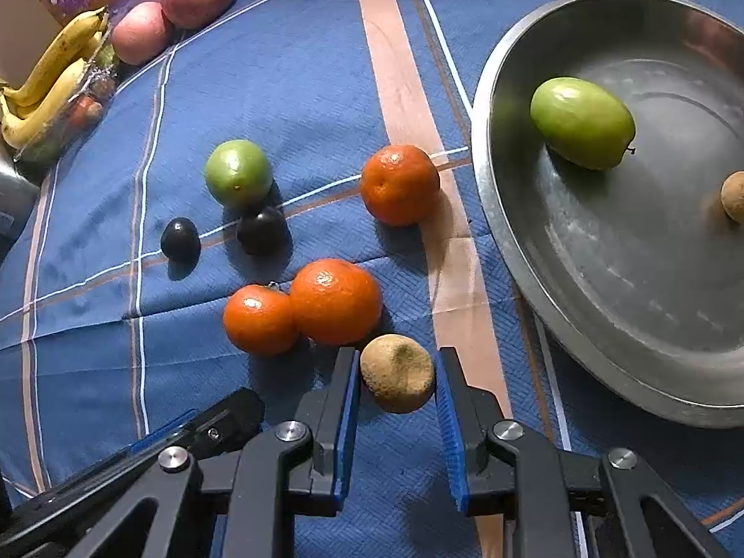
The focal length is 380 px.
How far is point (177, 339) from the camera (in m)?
0.202
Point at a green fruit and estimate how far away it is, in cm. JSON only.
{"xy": [583, 122], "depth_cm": 13.9}
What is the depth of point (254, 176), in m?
0.180
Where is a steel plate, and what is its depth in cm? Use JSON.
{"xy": [708, 320], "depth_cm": 13.2}
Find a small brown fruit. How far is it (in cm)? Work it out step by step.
Pixel: (396, 365)
Opposite edges: (370, 390), (427, 353)
Size in pixels = √((427 - 370)² + (390 - 353)²) = 68 px
Real size ≈ 2.2 cm
Distance from the camera = focal length · real size / size in pixels = 380 · 2.2 / 68 = 12.3 cm
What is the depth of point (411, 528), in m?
0.142
